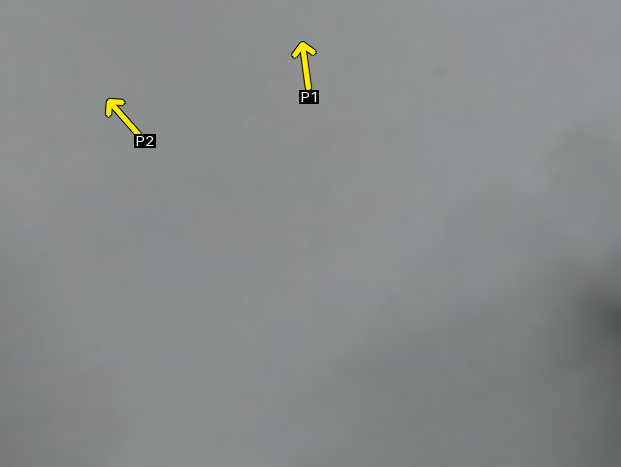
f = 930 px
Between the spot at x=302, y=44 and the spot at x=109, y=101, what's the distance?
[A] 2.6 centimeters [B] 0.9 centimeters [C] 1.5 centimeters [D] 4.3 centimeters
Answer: [A]
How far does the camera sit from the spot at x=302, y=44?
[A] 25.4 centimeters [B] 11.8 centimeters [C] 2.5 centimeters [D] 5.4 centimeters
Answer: [B]
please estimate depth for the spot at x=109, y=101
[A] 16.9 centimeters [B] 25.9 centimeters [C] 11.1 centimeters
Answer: [C]
